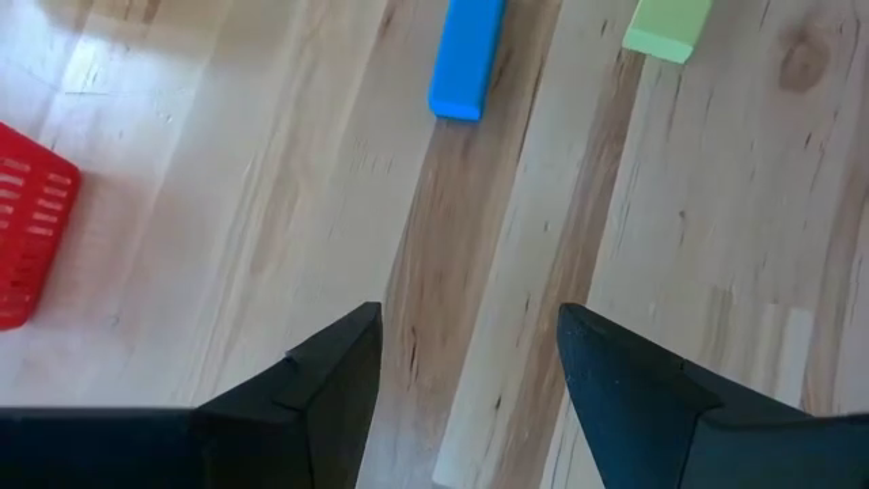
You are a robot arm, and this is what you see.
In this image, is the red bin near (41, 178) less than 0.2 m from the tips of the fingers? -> No.
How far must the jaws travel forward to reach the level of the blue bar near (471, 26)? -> The blue bar near (471, 26): 13.1 cm.
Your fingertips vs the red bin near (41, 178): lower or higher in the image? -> In the image, the fingertips appear lower than the red bin near (41, 178).
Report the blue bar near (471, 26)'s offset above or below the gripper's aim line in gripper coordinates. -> You'd move 8.3 cm up.
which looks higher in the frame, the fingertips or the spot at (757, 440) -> In the frame, the fingertips appear higher than the spot at (757, 440).
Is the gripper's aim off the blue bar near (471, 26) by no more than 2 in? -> No.
